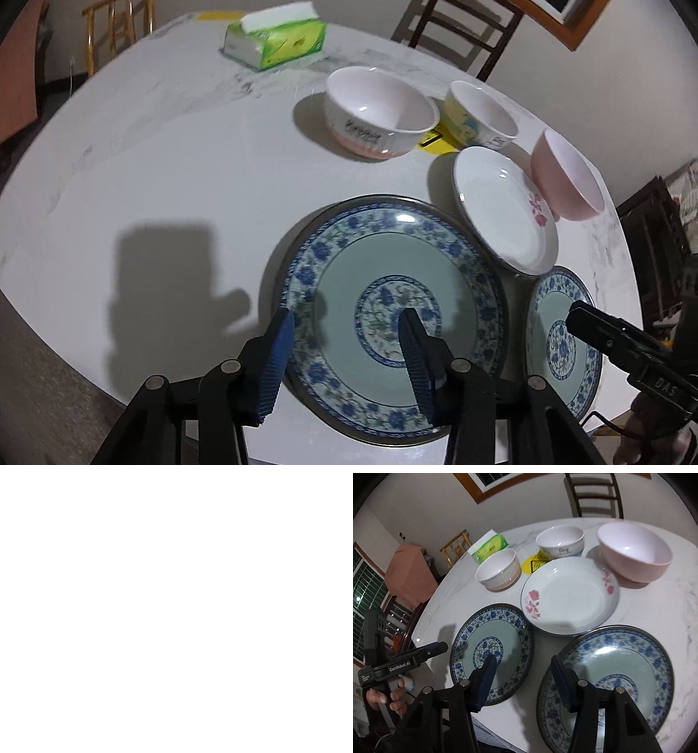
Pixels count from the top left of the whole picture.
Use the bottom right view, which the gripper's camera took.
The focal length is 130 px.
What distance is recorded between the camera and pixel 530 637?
20.0 cm

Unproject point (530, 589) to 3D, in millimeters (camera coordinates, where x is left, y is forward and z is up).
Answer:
(-15, 251, 62)

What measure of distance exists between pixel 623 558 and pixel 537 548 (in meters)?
0.284

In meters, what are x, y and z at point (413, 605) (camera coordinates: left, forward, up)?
(1.935, 1.727, 0.292)

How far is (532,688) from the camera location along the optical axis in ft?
0.592

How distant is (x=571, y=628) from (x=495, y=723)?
0.201 meters

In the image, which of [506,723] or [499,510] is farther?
[499,510]

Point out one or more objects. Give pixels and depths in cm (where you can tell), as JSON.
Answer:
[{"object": "white flowered plate", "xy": [568, 595], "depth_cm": 22.7}, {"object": "yellow warning sticker", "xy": [536, 563], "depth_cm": 32.0}, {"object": "ribbed bowl", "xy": [497, 570]}, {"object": "pink bowl", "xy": [633, 552]}]

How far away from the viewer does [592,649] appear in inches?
6.29

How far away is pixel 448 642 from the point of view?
1.064ft

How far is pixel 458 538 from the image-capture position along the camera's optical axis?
3.899 ft

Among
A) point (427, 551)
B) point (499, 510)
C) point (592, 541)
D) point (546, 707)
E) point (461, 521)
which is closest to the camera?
point (546, 707)

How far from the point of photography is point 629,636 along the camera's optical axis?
136 mm

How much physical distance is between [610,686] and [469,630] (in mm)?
289

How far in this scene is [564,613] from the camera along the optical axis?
0.215m

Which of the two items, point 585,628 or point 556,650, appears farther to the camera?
point 556,650

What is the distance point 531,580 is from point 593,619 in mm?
139

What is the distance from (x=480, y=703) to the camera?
0.213ft
